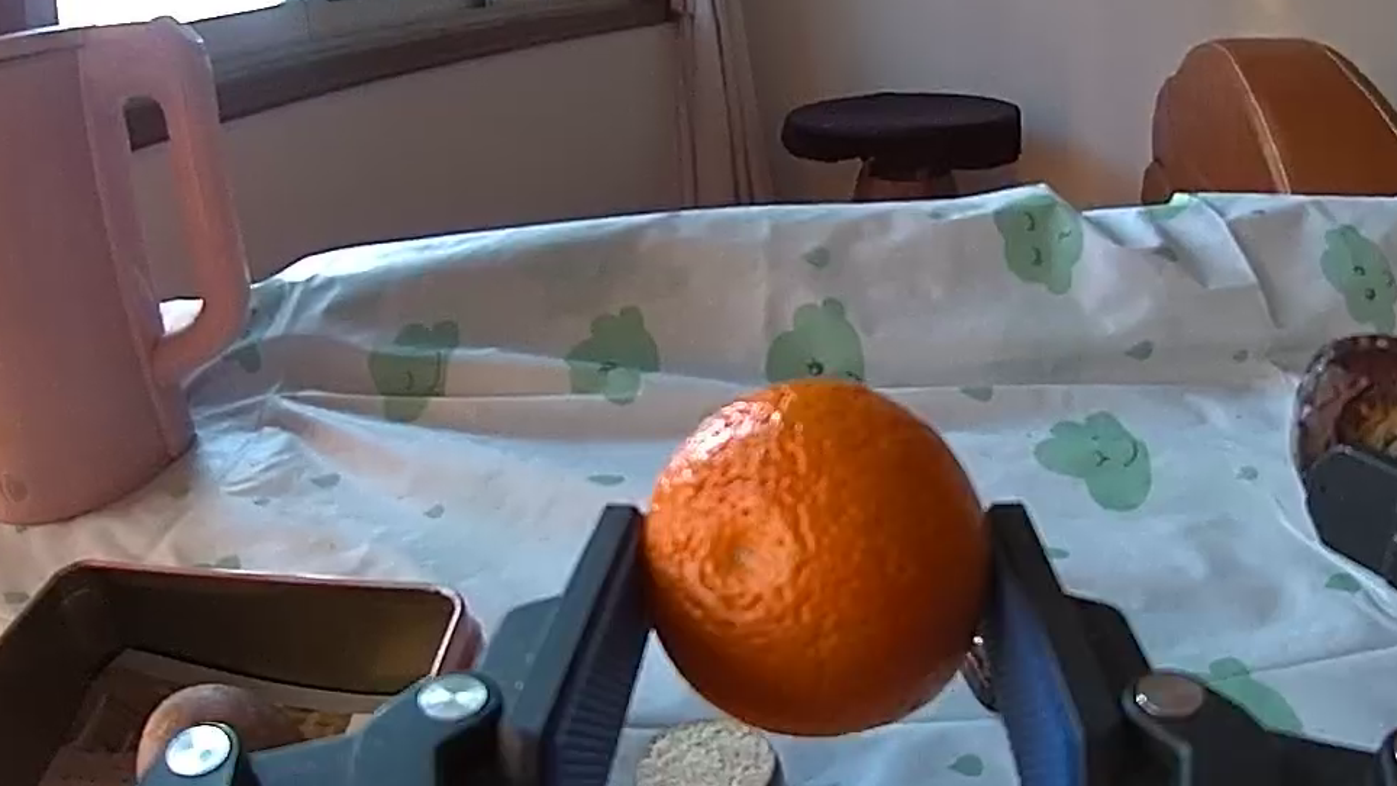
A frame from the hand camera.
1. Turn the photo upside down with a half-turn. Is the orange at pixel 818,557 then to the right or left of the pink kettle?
left
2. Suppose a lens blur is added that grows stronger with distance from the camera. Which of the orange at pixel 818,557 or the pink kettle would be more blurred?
the pink kettle
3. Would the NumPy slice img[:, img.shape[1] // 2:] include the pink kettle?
no
